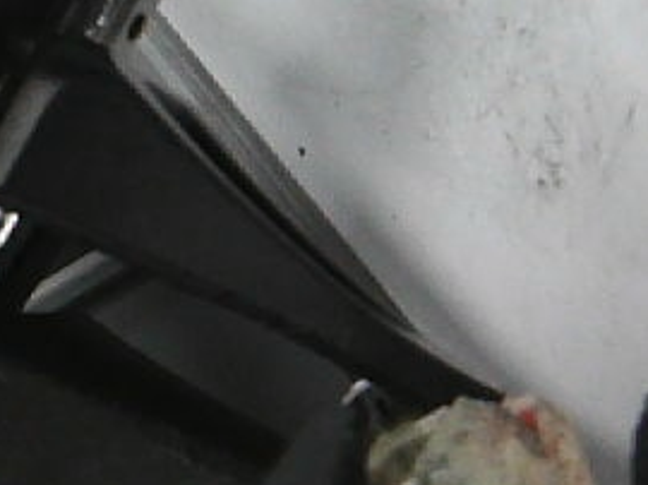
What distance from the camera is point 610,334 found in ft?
0.753

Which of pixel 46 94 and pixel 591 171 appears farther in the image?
pixel 591 171

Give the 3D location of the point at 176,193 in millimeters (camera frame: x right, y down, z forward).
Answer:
(-19, -6, 155)

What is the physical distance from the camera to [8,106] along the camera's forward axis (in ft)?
0.517

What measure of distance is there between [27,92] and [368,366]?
0.182 ft

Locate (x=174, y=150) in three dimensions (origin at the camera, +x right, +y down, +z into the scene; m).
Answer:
(-0.019, -0.012, 0.155)

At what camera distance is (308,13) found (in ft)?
0.973

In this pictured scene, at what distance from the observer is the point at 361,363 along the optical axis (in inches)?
6.07

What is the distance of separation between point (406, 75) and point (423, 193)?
28 millimetres

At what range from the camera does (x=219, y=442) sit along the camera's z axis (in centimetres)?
15.8

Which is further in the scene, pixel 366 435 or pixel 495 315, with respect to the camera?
pixel 495 315

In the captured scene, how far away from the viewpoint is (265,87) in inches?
12.35

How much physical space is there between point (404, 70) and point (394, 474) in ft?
0.567

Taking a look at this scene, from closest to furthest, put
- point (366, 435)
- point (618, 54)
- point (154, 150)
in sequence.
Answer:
point (366, 435), point (154, 150), point (618, 54)

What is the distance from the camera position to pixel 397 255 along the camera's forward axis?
27.7 centimetres

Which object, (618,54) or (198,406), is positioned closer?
(198,406)

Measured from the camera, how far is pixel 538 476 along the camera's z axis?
12.2 cm

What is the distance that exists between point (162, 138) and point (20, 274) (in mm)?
31

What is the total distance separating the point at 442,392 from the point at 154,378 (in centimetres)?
4.0

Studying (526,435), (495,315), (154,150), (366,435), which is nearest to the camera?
(366,435)

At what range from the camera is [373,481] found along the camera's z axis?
11.1 centimetres

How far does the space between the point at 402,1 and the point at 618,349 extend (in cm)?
9.6

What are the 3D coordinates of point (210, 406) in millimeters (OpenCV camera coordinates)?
(-15, 22, 163)
